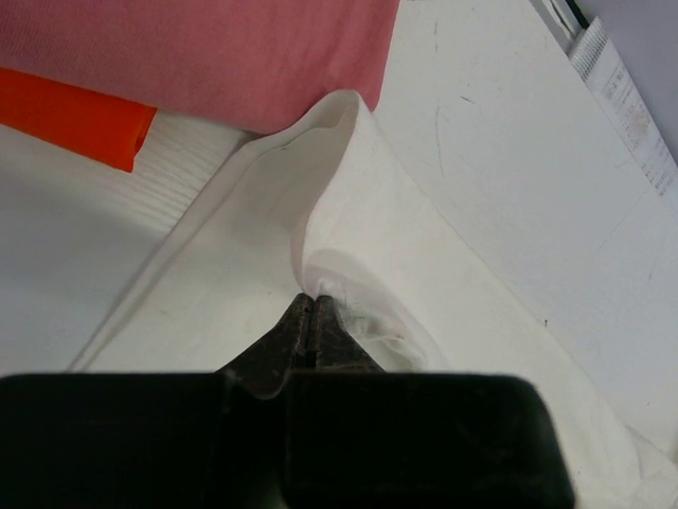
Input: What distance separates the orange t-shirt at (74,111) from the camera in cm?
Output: 13.3 centimeters
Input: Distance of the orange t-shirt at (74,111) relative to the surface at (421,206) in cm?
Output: 17.2 centimeters
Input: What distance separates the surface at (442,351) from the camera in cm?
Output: 27.3 centimeters
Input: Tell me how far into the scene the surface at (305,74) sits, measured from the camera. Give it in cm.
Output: 16.2 centimeters
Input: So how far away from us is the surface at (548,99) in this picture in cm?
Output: 28.9 centimeters
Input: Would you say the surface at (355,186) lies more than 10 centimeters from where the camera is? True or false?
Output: True
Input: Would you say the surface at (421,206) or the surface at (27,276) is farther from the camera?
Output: The surface at (421,206)
